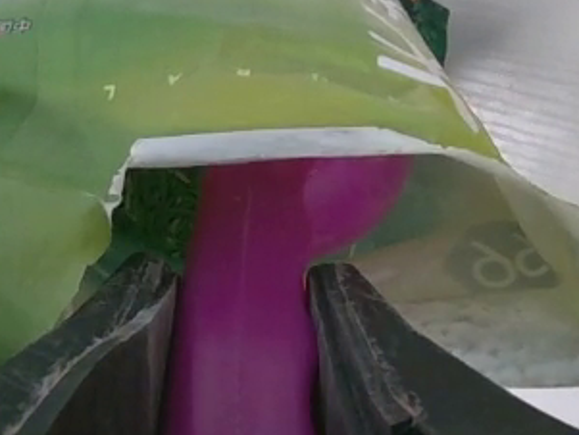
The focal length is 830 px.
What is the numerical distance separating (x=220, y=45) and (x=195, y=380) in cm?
8.0

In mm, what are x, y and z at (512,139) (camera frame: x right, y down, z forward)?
(86, -31, 326)

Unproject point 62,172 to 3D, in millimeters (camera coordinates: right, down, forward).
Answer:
(-40, -8, 144)

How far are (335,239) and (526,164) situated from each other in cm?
20.0

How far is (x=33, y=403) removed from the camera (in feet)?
0.263

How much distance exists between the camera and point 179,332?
0.385 ft

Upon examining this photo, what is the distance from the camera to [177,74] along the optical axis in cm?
15.9

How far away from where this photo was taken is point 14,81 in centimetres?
16.2

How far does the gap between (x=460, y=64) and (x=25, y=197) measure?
8.64 inches

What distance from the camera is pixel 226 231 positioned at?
0.442 feet

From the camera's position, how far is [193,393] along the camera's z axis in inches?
4.22

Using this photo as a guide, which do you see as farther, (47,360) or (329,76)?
(329,76)

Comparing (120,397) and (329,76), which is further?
(329,76)

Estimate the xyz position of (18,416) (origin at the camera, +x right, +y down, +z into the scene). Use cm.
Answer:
(-2.5, 1.8, 7.6)

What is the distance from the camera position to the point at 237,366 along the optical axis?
0.110m

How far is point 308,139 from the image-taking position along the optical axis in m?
0.140

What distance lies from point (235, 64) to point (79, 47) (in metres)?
0.035

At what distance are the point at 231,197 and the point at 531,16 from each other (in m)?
0.203

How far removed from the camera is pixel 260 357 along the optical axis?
0.112 metres

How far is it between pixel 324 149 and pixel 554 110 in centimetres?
20.3
